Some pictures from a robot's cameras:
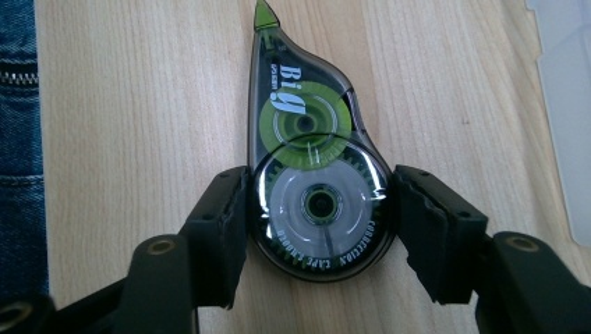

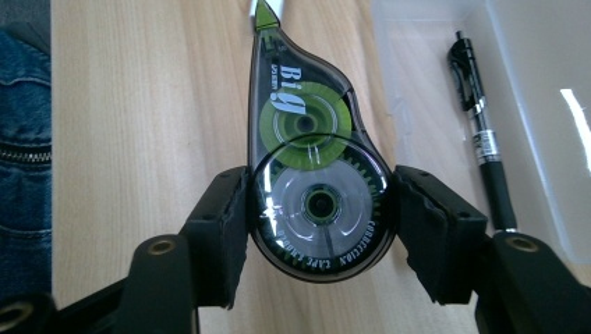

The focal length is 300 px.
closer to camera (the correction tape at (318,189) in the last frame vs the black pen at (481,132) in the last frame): the correction tape
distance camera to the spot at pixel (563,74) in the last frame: 208 millimetres
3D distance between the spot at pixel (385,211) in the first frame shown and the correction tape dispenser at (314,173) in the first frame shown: 23 millimetres
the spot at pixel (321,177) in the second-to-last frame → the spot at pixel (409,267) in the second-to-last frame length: 50 millimetres
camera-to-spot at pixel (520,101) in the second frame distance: 200 millimetres
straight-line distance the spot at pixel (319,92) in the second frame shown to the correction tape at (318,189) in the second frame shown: 30 millimetres
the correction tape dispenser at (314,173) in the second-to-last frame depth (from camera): 85 millimetres
